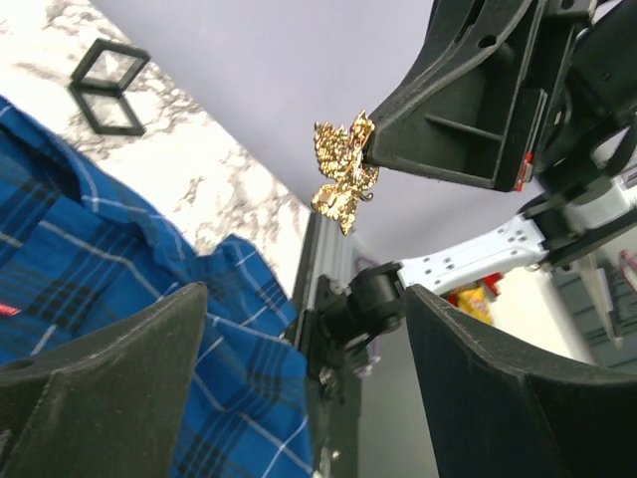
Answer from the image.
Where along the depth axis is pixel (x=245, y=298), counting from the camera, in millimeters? 495 mm
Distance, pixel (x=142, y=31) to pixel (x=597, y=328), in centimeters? 252.2 cm
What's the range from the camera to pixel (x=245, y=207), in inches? 24.2 in
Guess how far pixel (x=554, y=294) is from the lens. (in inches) 96.4 in
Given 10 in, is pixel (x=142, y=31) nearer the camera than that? Nope
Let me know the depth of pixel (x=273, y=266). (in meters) 0.590 m
